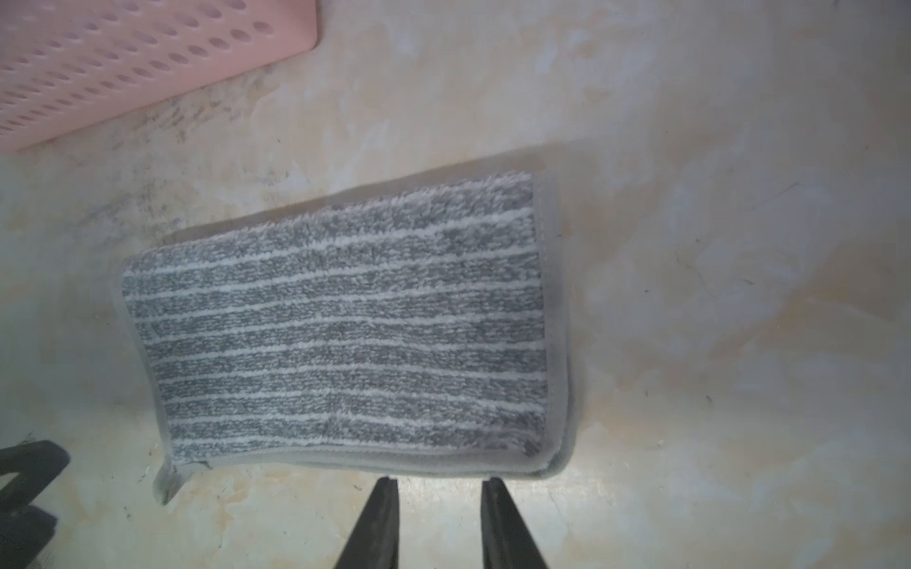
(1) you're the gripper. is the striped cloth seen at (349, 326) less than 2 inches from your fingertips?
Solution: nope
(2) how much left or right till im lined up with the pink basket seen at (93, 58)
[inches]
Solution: left by 7.5 inches
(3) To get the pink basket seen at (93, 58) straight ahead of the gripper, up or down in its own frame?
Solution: up
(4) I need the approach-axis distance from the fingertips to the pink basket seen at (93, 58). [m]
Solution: 0.139 metres
